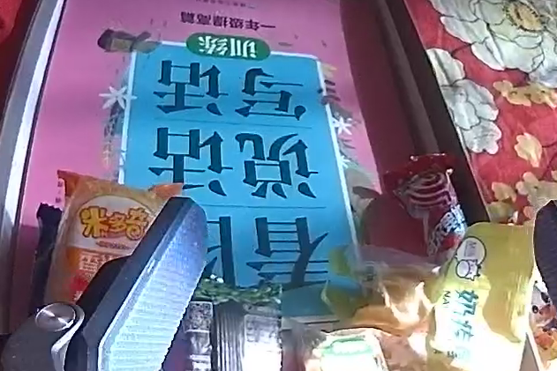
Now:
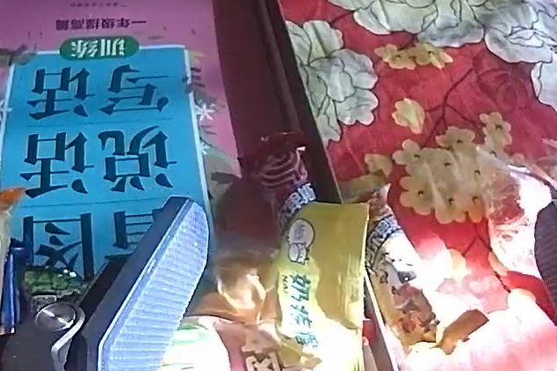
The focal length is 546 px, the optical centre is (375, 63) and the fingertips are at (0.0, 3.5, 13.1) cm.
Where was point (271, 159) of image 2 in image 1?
[418, 179]
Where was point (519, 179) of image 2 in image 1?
out of view
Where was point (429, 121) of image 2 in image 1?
[545, 156]
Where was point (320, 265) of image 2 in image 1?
[491, 282]
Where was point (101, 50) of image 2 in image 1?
[231, 50]
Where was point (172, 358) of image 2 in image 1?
[338, 370]
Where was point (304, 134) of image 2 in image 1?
[451, 157]
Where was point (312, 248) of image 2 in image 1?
[484, 266]
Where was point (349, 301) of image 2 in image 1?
[515, 317]
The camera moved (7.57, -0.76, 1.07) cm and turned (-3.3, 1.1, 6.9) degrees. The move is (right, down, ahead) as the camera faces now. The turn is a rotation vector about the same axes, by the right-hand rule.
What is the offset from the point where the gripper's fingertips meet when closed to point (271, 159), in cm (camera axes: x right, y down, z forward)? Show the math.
In image 1: (418, 179)
Lens distortion: small
Without the rotation = (418, 179) rotated by (3.3, -1.1, -6.9) degrees = (419, 141)
Disparity in x = 419 − 271 = 148 px
Pixels from centre = 419 − 375 = 44 px
Depth = (focal length × move right − pixels from centre × move ahead) ÷ disparity = (546 × 7.57 − 44 × 1.07) ÷ 148 = (4133.22 − 47.08) ÷ 148 = 4086.14 ÷ 148 = 27.6 cm
Right of the camera ≈ -5.4 cm
Down from the camera ≈ 5.0 cm
From the fingertips = (right, down, depth) − fingertips = (-5.4, 5.0, 27.6) − (0.0, 3.5, 13.1) = (-5.4, 1.5, 14.5) cm
Between the fingers? no
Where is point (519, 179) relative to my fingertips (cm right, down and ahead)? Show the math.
In image 1: out of view, so can't triangulate
Estimated depth ≈ 28.4 cm
Right of the camera ≈ 7.8 cm
Down from the camera ≈ 6.3 cm
From the fingertips = (right, down, depth) − fingertips = (7.8, 6.3, 28.4) − (0.0, 3.5, 13.1) = (7.8, 2.8, 15.3) cm
Between the fingers? no
